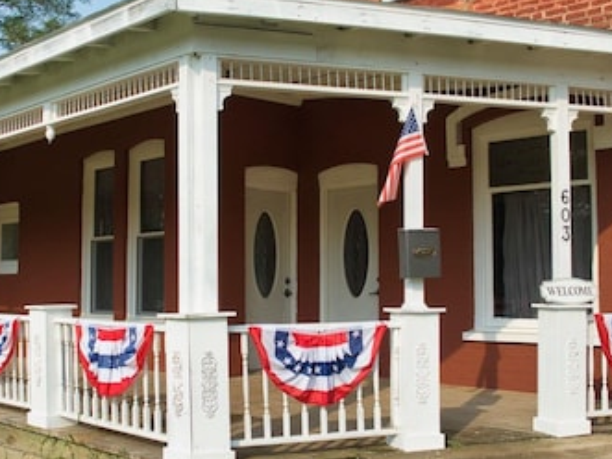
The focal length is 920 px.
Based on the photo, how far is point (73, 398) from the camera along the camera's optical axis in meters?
6.55

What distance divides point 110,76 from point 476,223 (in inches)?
160

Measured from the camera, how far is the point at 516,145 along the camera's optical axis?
28.6ft

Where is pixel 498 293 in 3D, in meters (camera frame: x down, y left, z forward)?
(0.61, -1.83, 8.83)

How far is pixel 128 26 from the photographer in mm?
5603

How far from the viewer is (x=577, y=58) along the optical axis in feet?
22.5

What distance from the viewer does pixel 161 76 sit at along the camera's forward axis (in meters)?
6.00

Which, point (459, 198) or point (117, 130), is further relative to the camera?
point (117, 130)

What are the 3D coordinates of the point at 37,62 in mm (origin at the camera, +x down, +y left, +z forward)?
(-1215, 1948, 6650)

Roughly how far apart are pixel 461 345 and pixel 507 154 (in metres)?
1.88

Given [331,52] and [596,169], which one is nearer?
[331,52]

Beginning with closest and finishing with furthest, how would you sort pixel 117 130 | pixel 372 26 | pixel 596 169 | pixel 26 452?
pixel 372 26
pixel 26 452
pixel 596 169
pixel 117 130

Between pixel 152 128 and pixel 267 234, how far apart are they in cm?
173

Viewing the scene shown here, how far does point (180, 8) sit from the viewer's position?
5.21 m

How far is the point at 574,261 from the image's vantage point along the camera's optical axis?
27.7ft

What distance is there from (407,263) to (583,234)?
3.12m

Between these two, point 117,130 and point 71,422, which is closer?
point 71,422

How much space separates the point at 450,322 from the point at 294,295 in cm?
187

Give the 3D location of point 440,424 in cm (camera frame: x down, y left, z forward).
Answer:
(140, -97, 661)

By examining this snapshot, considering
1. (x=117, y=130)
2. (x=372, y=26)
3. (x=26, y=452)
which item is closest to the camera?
(x=372, y=26)

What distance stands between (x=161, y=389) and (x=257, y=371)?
86.0 inches

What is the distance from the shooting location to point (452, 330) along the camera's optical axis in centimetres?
906

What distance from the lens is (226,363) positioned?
5.35 metres
